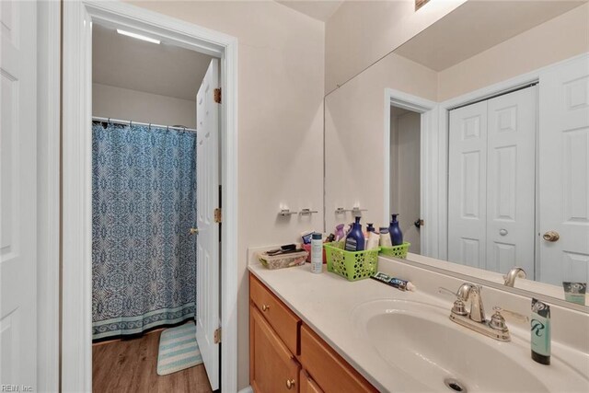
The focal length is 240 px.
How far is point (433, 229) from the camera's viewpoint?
998 mm

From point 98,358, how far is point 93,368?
11 centimetres

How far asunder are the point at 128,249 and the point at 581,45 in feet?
9.00

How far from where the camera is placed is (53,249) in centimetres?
96

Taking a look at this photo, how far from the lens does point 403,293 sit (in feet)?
3.15

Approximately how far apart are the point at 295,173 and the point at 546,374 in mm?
1234

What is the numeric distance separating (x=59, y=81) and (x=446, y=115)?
155 centimetres

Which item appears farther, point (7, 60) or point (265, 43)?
point (265, 43)

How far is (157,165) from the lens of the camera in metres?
2.19

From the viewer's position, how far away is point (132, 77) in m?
2.26

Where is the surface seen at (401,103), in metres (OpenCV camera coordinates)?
(0.50, -0.43, 1.11)

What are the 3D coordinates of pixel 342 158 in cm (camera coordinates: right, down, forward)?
(31, -24, 151)

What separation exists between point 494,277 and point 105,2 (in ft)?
6.14

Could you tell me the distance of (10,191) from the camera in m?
0.79

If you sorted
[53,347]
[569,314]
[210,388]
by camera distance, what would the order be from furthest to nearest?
[210,388] → [53,347] → [569,314]

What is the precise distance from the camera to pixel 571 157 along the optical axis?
2.03ft

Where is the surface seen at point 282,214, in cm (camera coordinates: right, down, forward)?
(-8, 11, 144)

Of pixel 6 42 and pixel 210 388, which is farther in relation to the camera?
pixel 210 388

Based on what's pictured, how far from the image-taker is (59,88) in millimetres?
966

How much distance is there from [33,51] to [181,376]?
187cm

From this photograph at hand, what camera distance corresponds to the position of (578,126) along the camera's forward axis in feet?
1.99

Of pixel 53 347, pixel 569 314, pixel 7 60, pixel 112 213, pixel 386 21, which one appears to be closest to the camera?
pixel 569 314

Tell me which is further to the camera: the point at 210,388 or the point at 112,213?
the point at 112,213
